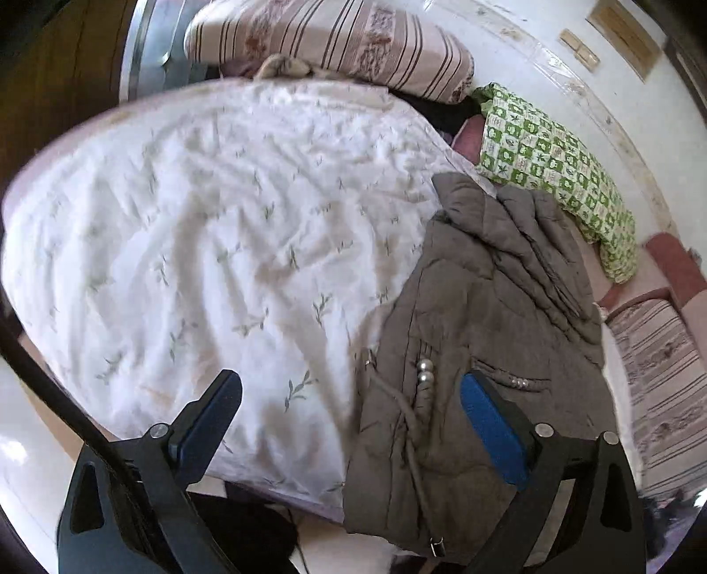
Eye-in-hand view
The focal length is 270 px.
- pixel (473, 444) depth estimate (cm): 14.1
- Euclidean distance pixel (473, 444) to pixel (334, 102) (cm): 64.1
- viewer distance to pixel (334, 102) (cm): 49.3
